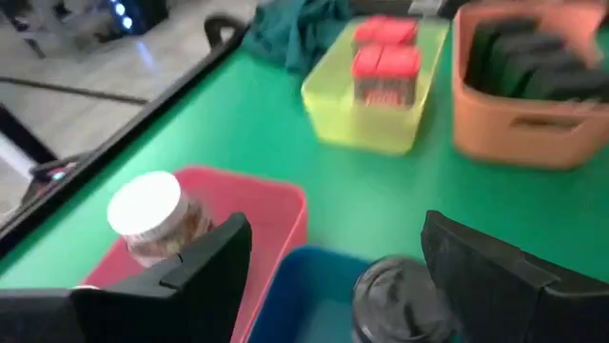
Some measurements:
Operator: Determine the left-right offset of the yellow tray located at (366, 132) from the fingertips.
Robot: right 5.1 cm
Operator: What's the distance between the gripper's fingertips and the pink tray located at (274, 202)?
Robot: 14.8 cm
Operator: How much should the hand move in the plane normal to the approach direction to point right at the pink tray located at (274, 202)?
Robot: left 3.8 cm; down 5.3 cm
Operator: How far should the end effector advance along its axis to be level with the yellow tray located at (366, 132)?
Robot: 22.2 cm
